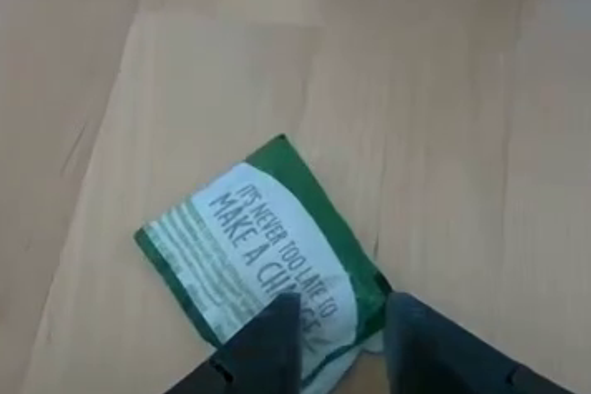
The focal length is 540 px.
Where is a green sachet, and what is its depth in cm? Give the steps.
Pixel: (259, 266)
Opposite edges: (209, 186), (340, 378)
Apparent size = √((340 − 209)² + (378 − 186)²) = 232 px
Real size ≈ 4.6 cm
Distance = focal length × real size ÷ apparent size = 540 × 4.6 ÷ 232 = 10.7 cm
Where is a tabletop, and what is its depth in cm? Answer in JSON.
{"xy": [573, 118], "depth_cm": 11.3}
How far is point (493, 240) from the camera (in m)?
0.108
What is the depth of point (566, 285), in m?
0.104
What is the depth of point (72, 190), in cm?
11.7
